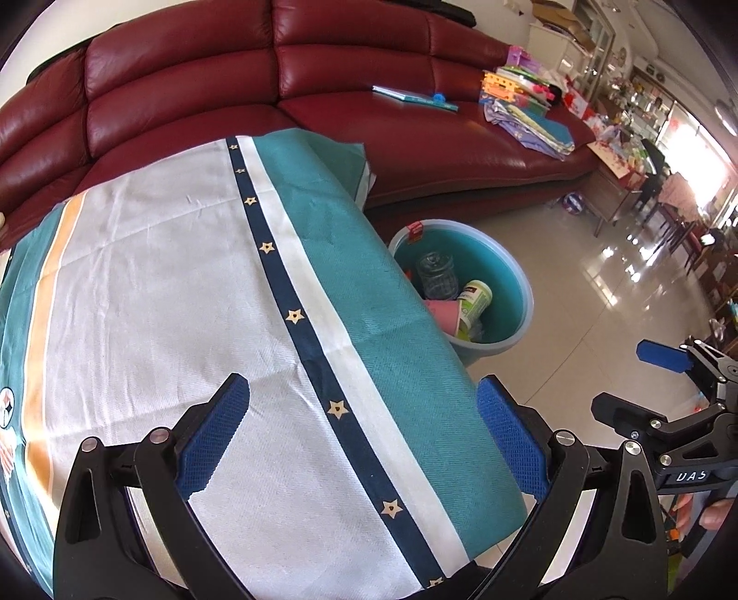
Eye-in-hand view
Which one is closer to the lens, the tablecloth @ x=184, y=286 or the spot at pixel x=519, y=348, in this image? Reply in plain English.
From the camera's viewpoint, the closer of the tablecloth @ x=184, y=286 and the spot at pixel x=519, y=348 is the tablecloth @ x=184, y=286.
Judging from the image, how far is the spot at pixel x=519, y=348 from the tablecloth @ x=184, y=286? Reply in plain English.
Taking depth into account, the spot at pixel x=519, y=348 and the tablecloth @ x=184, y=286 are 92.9 centimetres apart.
Find the distance between the spot at pixel x=246, y=274 and the camera. Reply in plain English.
In camera coordinates, the spot at pixel x=246, y=274 has a depth of 26.3 centimetres.
Figure out whether the spot at pixel x=367, y=530 or the spot at pixel x=297, y=315 is nearer the camera. Reply in plain English.
Of the spot at pixel x=297, y=315 and the spot at pixel x=367, y=530, the lower depth value goes to the spot at pixel x=367, y=530.
Report the point-to-point distance between the spot at pixel x=367, y=530 and the spot at pixel x=297, y=315. Reply in plain English.
From the spot at pixel x=367, y=530 to the spot at pixel x=297, y=315 it is 18.8 centimetres.
What distance is the spot at pixel x=276, y=336 from the camera at? Reply in plain English.
The spot at pixel x=276, y=336 lies at roughly 23.2 centimetres from the camera.
Measure the spot at pixel x=163, y=209 to the spot at pixel x=400, y=441, straight line. Reply in plain English.
The estimated distance from the spot at pixel x=400, y=441 to the spot at pixel x=163, y=209 is 39.2 centimetres.
The spot at pixel x=163, y=209 vs the spot at pixel x=400, y=441: is the first one nearer the camera? (yes/no)
no
